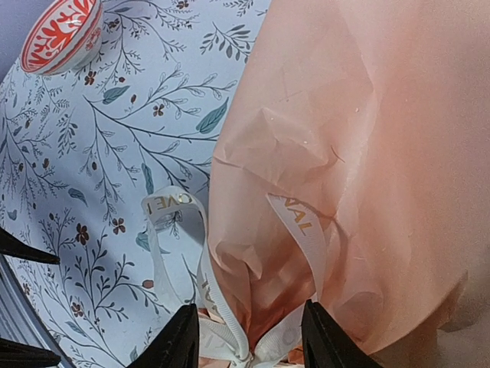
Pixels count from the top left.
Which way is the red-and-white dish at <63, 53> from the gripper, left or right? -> left
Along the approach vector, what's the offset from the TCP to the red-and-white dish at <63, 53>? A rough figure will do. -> 15 centimeters
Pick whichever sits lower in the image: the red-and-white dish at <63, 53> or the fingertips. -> the fingertips
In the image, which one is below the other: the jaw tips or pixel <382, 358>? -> pixel <382, 358>
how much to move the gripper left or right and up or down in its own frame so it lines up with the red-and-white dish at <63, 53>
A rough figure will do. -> 17 centimeters left, then 12 centimeters up
